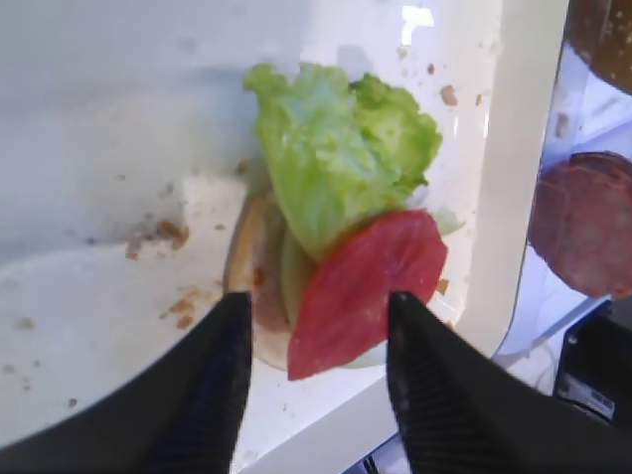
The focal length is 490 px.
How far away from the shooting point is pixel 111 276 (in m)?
0.146

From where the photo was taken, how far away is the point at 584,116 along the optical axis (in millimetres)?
291

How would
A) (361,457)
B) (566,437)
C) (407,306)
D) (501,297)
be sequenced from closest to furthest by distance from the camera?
(566,437) < (407,306) < (361,457) < (501,297)

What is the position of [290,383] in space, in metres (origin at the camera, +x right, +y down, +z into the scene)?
(-0.011, 0.064, 0.217)

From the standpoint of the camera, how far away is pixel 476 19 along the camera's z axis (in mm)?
195

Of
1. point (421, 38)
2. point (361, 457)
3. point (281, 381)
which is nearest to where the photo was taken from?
point (421, 38)

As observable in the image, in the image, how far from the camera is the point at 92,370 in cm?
15.6

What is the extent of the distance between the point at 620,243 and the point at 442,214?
0.081 metres

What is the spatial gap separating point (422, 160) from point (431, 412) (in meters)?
0.095

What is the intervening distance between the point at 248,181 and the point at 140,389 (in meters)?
0.094

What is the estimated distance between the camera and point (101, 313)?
14.9 centimetres

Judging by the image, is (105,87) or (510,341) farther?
(510,341)

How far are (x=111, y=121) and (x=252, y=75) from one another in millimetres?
41

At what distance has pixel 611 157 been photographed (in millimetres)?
245

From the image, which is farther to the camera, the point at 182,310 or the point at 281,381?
the point at 281,381

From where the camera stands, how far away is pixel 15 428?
0.488 ft

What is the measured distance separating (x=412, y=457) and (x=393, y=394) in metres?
0.017

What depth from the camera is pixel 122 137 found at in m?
0.131

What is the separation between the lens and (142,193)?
141 millimetres

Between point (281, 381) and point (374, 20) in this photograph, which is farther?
point (281, 381)

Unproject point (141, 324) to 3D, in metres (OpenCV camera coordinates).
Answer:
(-0.056, 0.028, 0.159)

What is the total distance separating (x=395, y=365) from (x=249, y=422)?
12.1cm

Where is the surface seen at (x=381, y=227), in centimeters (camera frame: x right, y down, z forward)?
(2.0, -0.3, 15.0)
